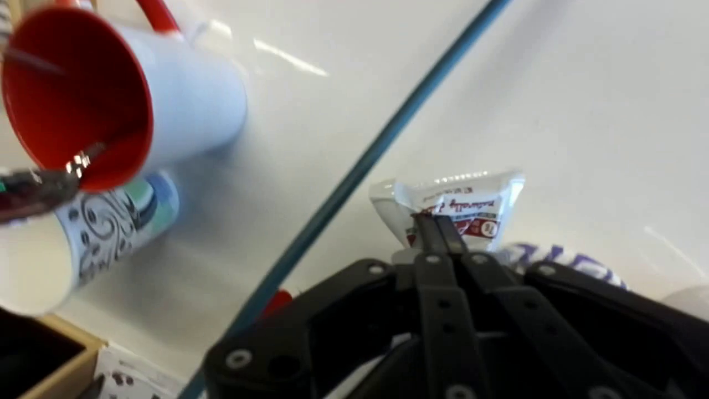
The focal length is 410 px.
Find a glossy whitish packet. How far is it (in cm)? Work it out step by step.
Pixel: (473, 197)
Endpoints: (378, 213), (510, 210)
Size in pixels = √((510 − 378)² + (213 − 210)²) = 132 px
Real size ≈ 6.0 cm
Depth = focal length × real size / size in pixels = 410 × 6.0 / 132 = 18.6 cm
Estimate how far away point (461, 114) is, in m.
0.270
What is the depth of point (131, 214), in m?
0.277
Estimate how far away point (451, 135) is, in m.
0.275
